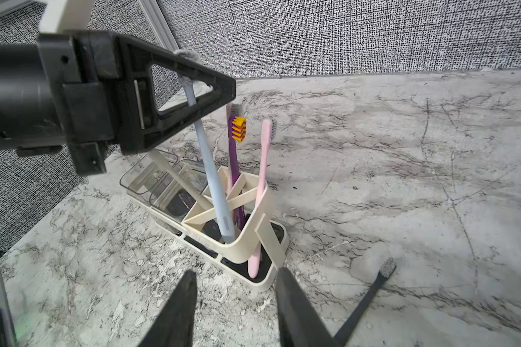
1. Gripper pointing at the toothbrush at x=225, y=223 with under 3 cm of offset from its axis? Answer yes or no.
No
2. What's the along-axis gap between the gripper tips and the toothbrush at x=225, y=223? Use cm. Tell me briefly.
Something like 8.9 cm.
